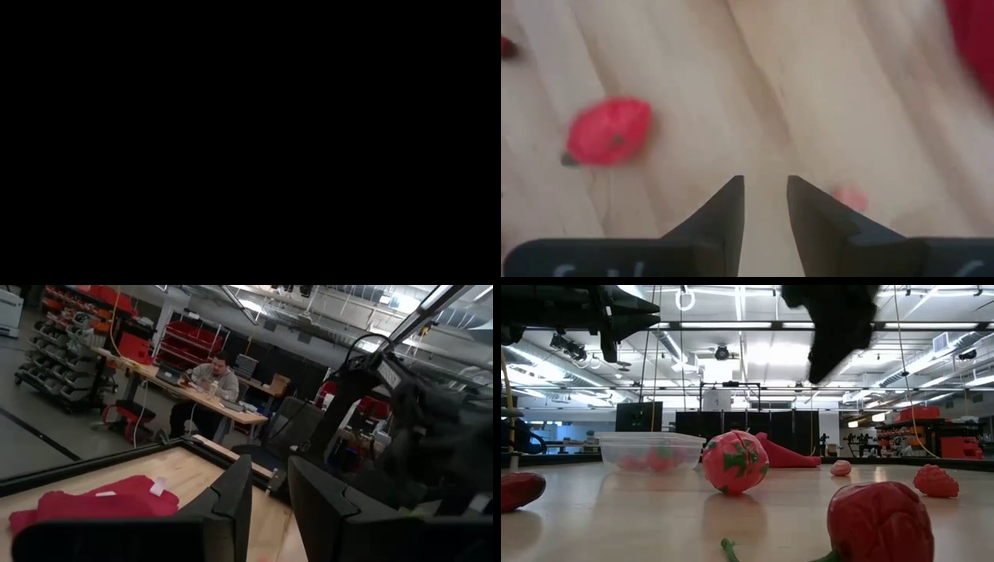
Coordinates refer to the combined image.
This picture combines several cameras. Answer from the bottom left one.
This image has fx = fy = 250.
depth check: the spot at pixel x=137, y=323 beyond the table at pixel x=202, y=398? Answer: yes
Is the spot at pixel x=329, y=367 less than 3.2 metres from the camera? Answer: no
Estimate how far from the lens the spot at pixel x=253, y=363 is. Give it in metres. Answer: 4.830
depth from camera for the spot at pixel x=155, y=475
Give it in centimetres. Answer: 57.4
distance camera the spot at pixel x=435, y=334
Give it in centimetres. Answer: 346.5
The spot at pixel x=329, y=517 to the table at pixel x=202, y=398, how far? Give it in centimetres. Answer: 234.5
